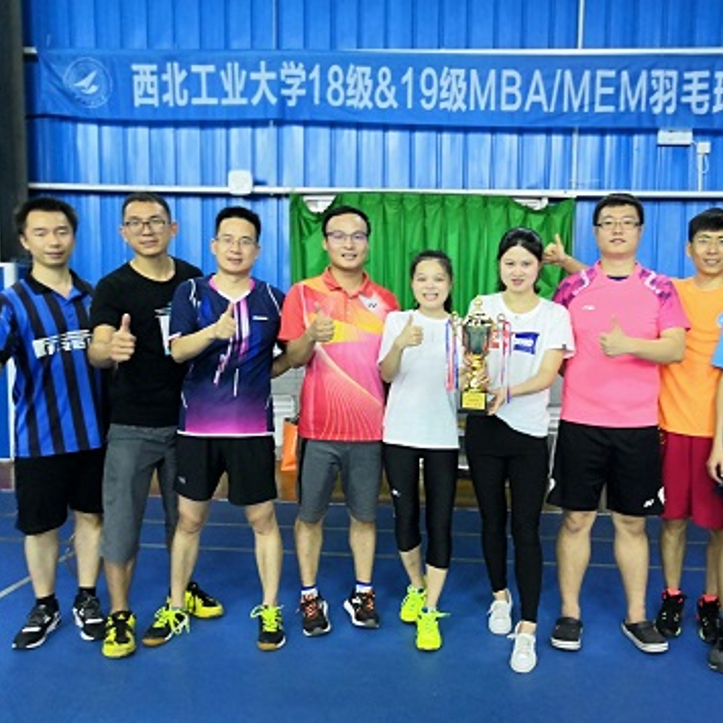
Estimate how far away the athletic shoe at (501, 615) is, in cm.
339.1
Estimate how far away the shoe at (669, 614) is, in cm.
339.0
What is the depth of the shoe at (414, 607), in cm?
350.0
